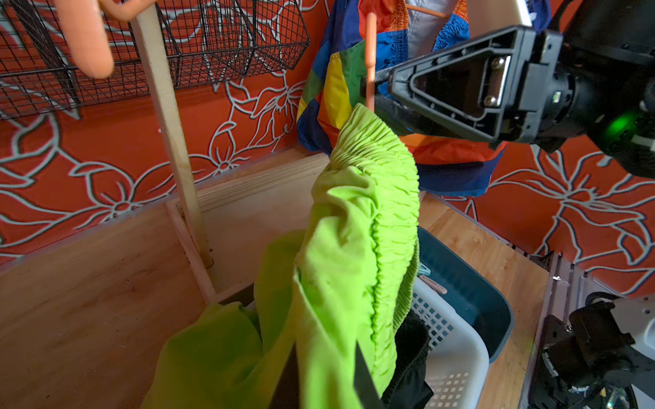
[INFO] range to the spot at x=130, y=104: 44 cm
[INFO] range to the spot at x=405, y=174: 13 cm
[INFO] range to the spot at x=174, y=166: 32 cm
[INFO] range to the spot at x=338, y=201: 11 cm
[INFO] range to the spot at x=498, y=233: 74 cm
